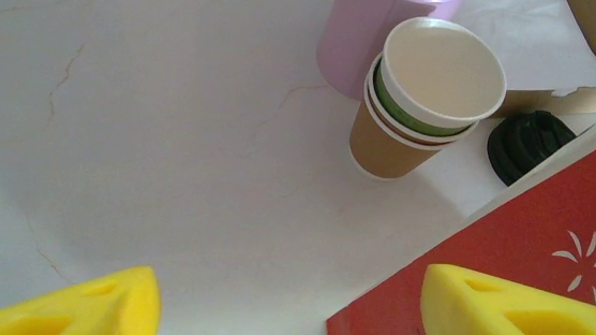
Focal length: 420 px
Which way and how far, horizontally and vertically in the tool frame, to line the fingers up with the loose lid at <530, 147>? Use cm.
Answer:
right 22.7 cm, then down 11.2 cm
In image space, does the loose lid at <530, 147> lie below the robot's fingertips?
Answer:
no
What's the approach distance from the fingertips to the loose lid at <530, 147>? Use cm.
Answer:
approx. 27.8 cm
